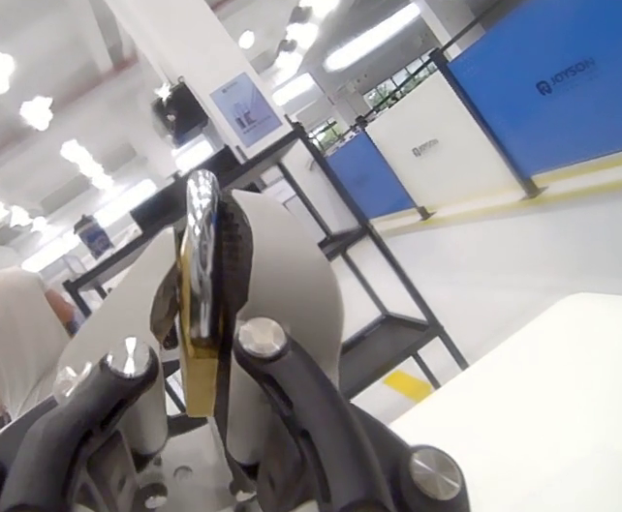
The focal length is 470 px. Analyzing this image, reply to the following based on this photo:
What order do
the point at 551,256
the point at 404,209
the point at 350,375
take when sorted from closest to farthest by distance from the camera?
the point at 350,375 → the point at 551,256 → the point at 404,209

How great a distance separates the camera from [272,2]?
230.61 inches

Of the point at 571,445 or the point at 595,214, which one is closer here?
the point at 571,445

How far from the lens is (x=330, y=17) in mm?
6352

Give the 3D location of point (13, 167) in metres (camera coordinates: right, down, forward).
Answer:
(-3.829, -1.156, 5.407)

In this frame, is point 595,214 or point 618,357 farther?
point 595,214

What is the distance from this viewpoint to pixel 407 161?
4.14 m

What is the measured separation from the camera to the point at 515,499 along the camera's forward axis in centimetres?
44.7

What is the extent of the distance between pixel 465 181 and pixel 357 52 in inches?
144.65

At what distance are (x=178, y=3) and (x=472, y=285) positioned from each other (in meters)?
2.85

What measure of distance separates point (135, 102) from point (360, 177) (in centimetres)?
310.8

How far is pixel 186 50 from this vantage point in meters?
3.40

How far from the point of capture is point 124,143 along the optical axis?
240.64 inches

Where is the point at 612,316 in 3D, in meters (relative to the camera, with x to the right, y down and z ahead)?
(0.351, 0.069, 0.613)

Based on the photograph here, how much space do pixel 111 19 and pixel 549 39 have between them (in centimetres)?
401.1

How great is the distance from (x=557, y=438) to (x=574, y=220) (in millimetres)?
2406

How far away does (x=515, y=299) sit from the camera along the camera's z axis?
2280 mm

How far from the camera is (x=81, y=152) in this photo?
232.26 inches

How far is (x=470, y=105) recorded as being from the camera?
10.502ft

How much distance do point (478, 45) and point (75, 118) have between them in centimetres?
472.3

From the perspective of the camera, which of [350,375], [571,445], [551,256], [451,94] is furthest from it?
[451,94]

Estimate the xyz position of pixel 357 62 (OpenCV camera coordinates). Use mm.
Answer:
(658, -2742, 6659)

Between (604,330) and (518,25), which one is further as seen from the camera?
(518,25)
